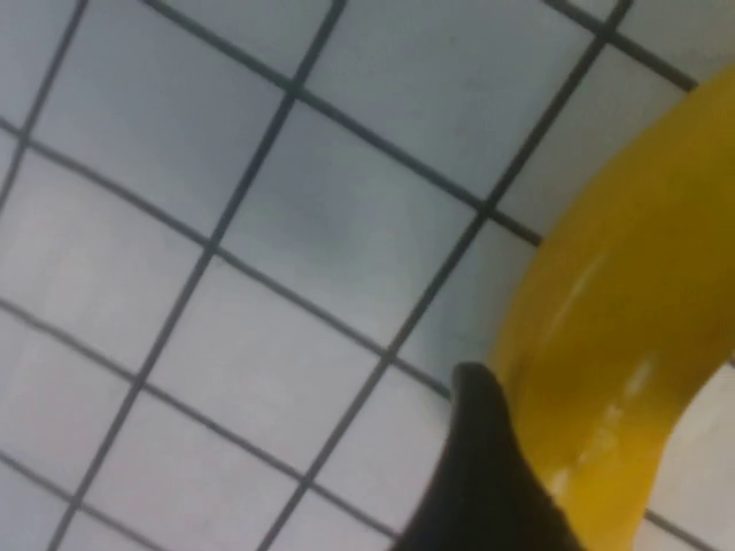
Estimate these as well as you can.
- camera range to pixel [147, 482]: 188 millimeters
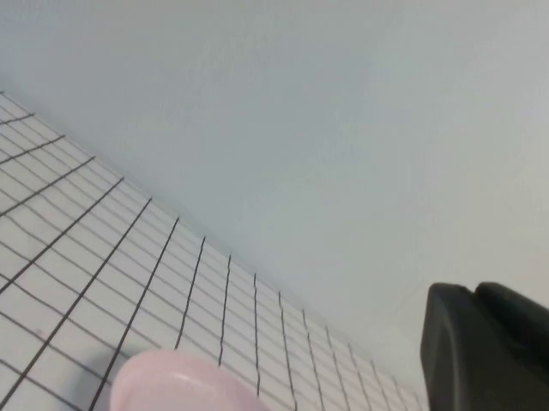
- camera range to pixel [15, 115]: 680 millimeters
